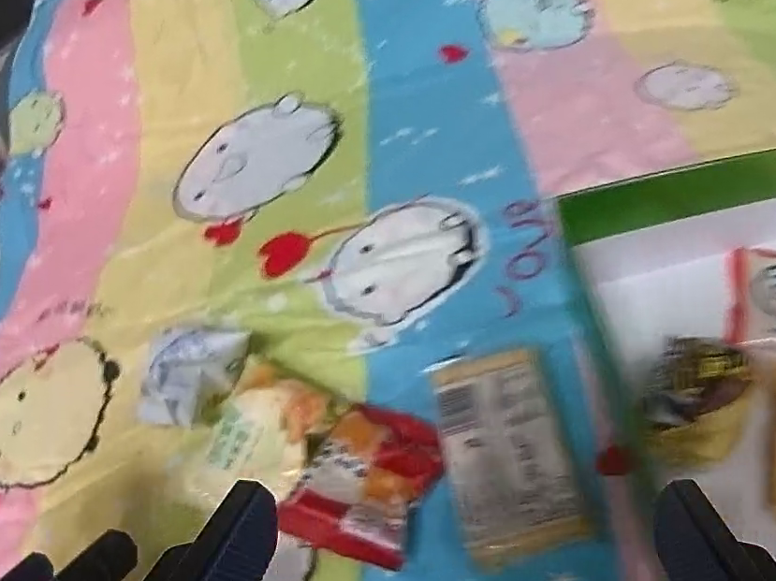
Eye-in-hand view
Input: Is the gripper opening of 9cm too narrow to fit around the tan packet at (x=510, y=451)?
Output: No.
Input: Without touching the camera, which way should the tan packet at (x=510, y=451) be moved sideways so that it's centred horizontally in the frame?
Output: left
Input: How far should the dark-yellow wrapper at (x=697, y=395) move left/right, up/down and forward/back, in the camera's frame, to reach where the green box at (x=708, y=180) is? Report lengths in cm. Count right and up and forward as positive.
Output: [3.2, 10.2, 5.7]
